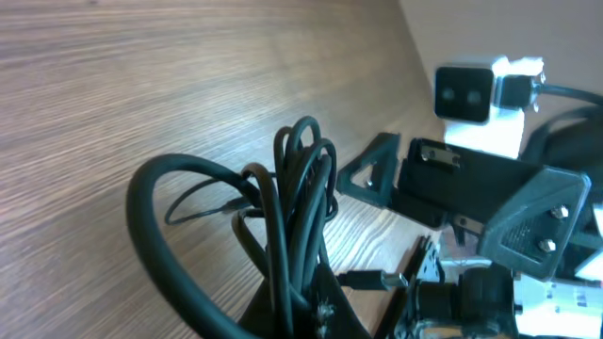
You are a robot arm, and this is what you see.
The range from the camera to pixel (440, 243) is 0.629 m.
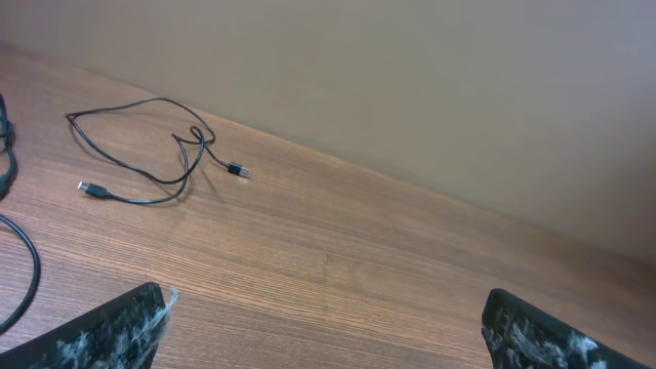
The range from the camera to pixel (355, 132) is 0.629 m.
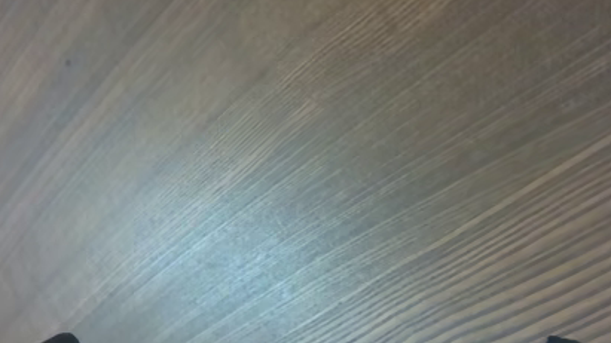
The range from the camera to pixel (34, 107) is 0.481 m.
